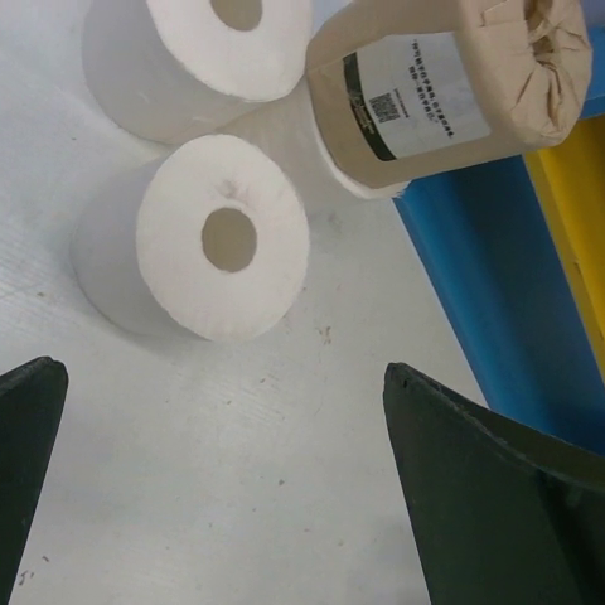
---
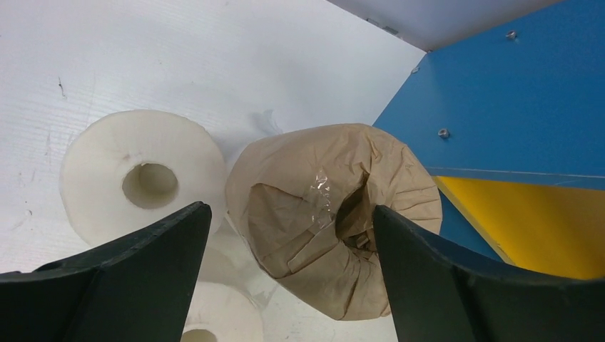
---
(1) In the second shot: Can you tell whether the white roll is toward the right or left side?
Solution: Left
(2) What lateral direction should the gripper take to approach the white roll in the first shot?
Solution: Left
